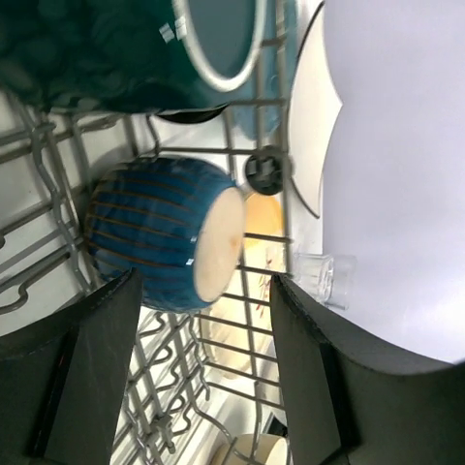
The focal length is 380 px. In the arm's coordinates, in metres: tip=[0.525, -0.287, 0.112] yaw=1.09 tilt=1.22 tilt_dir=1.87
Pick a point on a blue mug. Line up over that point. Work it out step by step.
Blue mug: at (166, 217)
Going straight down, the gripper lands at: (48, 255)
Gap right in the image ~ 0.018 m
Gap up in the image ~ 0.021 m
Image right, in the arm's axes = (cos(yaw), sin(yaw)) = (cos(1.09), sin(1.09)) = (0.462, 0.887)
Image up, in the arm's axes = (-sin(yaw), cos(yaw)) = (-0.887, 0.462)
Move = gap right * image right + gap up * image up = 0.018 * (0.462, 0.887) + 0.021 * (-0.887, 0.462) = (-0.010, 0.026) m
Target = tip + move = (0.525, -0.287) + (-0.010, 0.026) = (0.515, -0.261) m
Length of the move = sqrt((-0.010)**2 + 0.026**2) = 0.028 m
Lined up to begin with (within 0.02 m)? 0.028 >= 0.02, so no
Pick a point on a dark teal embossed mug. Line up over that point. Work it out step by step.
Dark teal embossed mug: at (69, 55)
Going straight down, the gripper lands at: (48, 255)
Gap right in the image ~ -0.029 m, ignoring height (the point only appears right of the landing spot because of the viewpoint)
Gap up in the image ~ 0.081 m
Image right, in the arm's axes = (cos(yaw), sin(yaw)) = (cos(1.09), sin(1.09)) = (0.462, 0.887)
Image up, in the arm's axes = (-sin(yaw), cos(yaw)) = (-0.887, 0.462)
Move = gap right * image right + gap up * image up = -0.029 * (0.462, 0.887) + 0.081 * (-0.887, 0.462) = (-0.085, 0.012) m
Target = tip + move = (0.525, -0.287) + (-0.085, 0.012) = (0.440, -0.275) m
Length of the move = sqrt((-0.085)**2 + 0.012**2) = 0.086 m
Lined up to begin with (within 0.02 m)? 0.086 >= 0.02, so no
